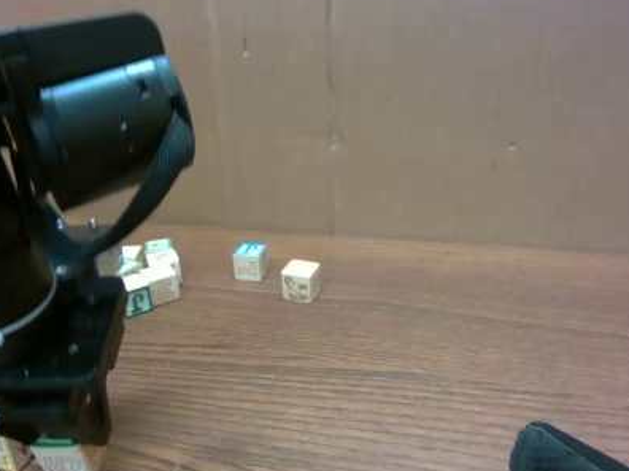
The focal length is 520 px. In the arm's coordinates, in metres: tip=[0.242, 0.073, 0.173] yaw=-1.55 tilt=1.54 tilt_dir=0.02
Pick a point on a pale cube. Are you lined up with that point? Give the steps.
Pale cube: pixel (300, 273)
Going straight down, the gripper lands: below the picture
Gap right in the picture: about 0.020 m
Gap up in the picture: about 0.368 m
Picture right, in the arm's axes = (cos(yaw), sin(yaw)) = (cos(-1.55), sin(-1.55)) = (0.021, -1.000)
Picture up, in the arm's axes = (-sin(yaw), cos(yaw)) = (1.000, 0.021)
Move = gap right * picture right + gap up * picture up = 0.020 * (0.021, -1.000) + 0.368 * (1.000, 0.021) = (0.368, -0.012) m
Goal = tip + move = (0.242, 0.073) + (0.368, -0.012) = (0.610, 0.061) m
Distance to move = sqrt(0.368^2 + (-0.012)^2) = 0.368 m
Lined up (within 0.02 m)? 0.368 >= 0.02, so no
